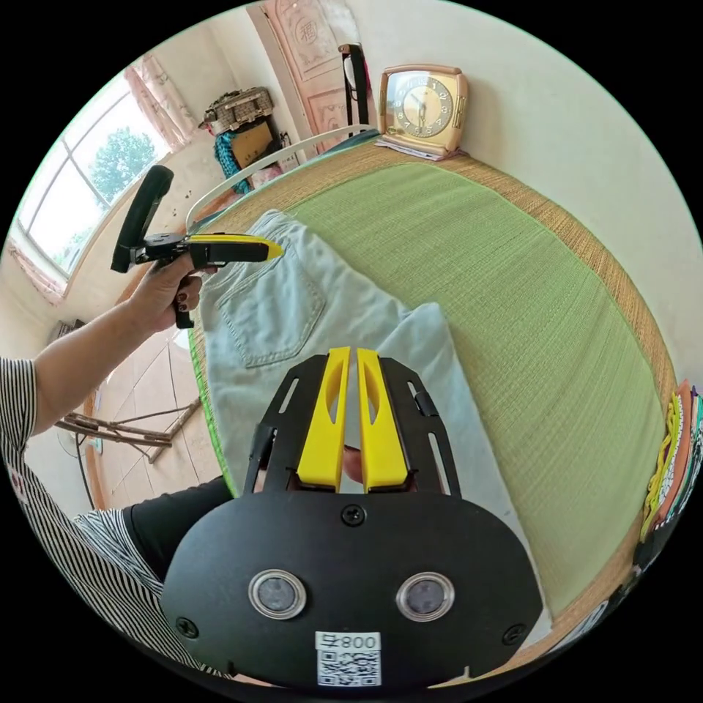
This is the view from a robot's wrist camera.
<question>Is the point at (438, 242) nearer the camera than the point at (359, 338), or is it the reverse? Answer in a sentence.</question>
<answer>Of the point at (438, 242) and the point at (359, 338), the camera is closer to the point at (359, 338).</answer>
<question>Straight-line distance, the point at (359, 338) to the point at (473, 272)? Answer in a sentence.</question>
<answer>Taking depth into account, the point at (359, 338) and the point at (473, 272) are 8.5 inches apart.</answer>
<question>I need the actual distance from the point at (280, 324) to the point at (438, 242), not the on-screen one. Answer in a sentence.</question>
<answer>The Euclidean distance from the point at (280, 324) to the point at (438, 242) measures 11.8 inches.</answer>
<question>Range to the point at (443, 266)? Answer in a sentence.</question>
<answer>The range from the camera to the point at (443, 266) is 11.5 inches.</answer>
<question>what depth is the point at (286, 196) at
Answer in a sentence.</question>
<answer>Relative to the camera, the point at (286, 196) sits at a depth of 18.3 inches.</answer>
<question>The point at (248, 357) — depth? Answer in a sentence.</question>
<answer>By my estimate, the point at (248, 357) is 10.6 inches from the camera.</answer>
<question>How far off is the point at (280, 324) from whoever took this picture? Tell me briefly.</question>
<answer>The point at (280, 324) sits 11.1 inches from the camera.</answer>
